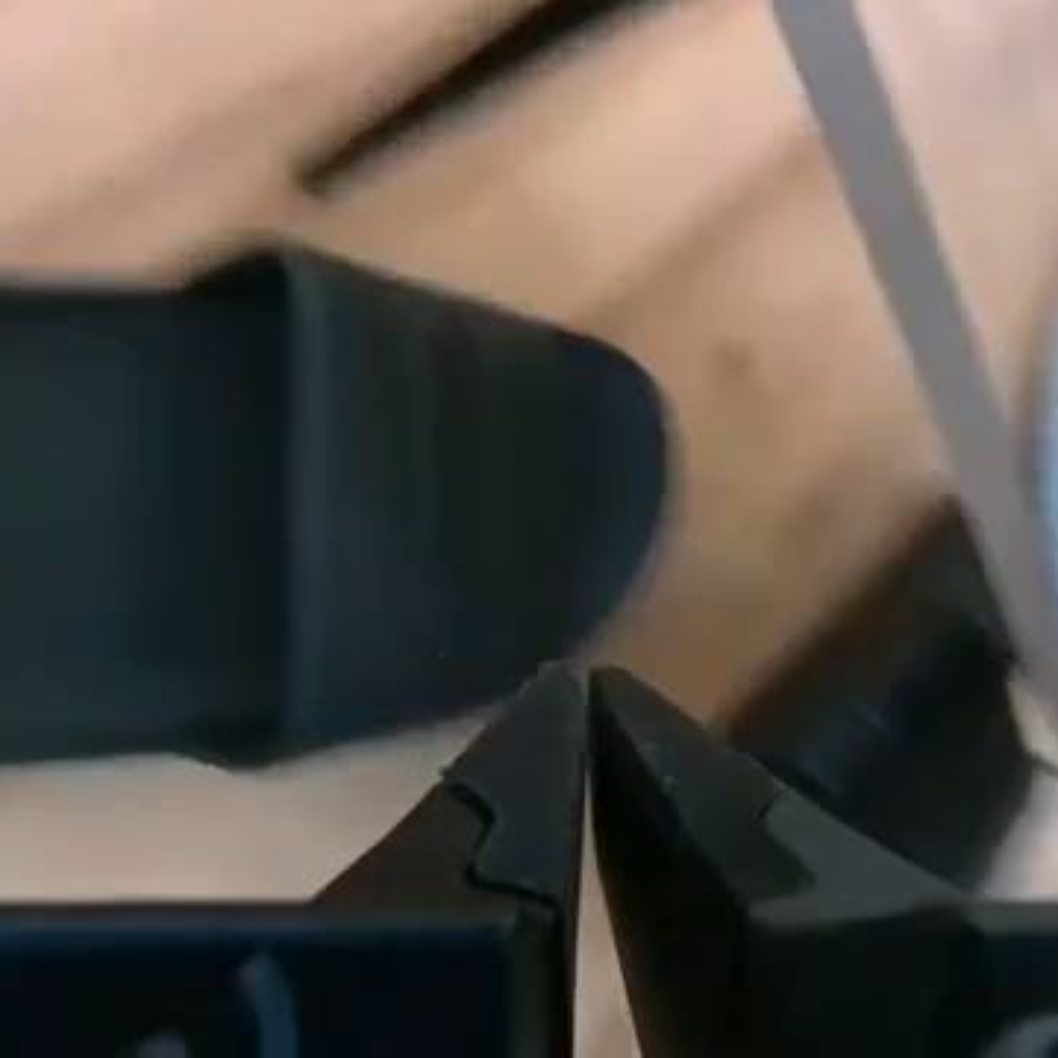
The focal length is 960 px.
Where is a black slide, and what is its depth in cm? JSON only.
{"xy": [218, 518], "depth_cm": 22.5}
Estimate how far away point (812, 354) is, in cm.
38.1
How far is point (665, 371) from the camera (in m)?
0.334
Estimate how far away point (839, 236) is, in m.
0.398
